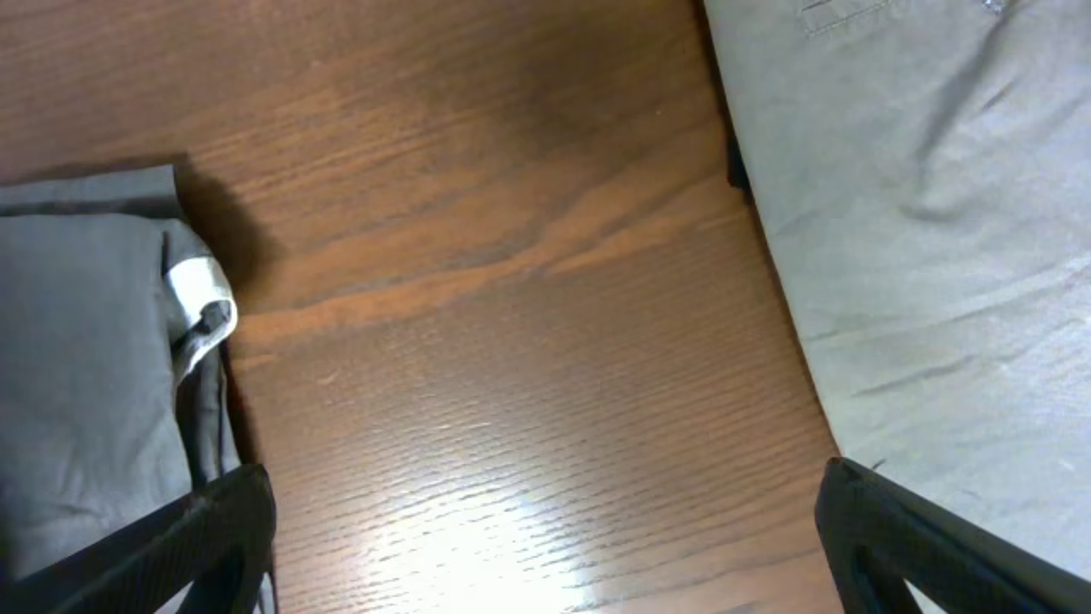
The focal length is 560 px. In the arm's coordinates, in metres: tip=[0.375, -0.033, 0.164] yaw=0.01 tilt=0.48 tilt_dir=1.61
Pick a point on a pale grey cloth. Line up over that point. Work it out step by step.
Pale grey cloth: pixel (911, 101)
Spot straight below the gripper: (545, 394)
Offset right in the picture ≈ 0.150 m
Offset up in the picture ≈ 0.128 m
Picture right, in the arm's axes = (cos(yaw), sin(yaw)) = (cos(0.01), sin(0.01)) = (1.000, 0.010)
Picture up, in the arm's axes = (-sin(yaw), cos(yaw)) = (-0.010, 1.000)
Move = offset right * picture right + offset up * picture up = 0.150 * (1.000, 0.010) + 0.128 * (-0.010, 1.000) = (0.149, 0.130) m
New position = tip + move = (0.375, -0.033) + (0.149, 0.130) = (0.524, 0.097) m
Length of the move = sqrt(0.149^2 + 0.130^2) = 0.198 m
Already lined up (within 0.02 m)? 0.198 >= 0.02, so no
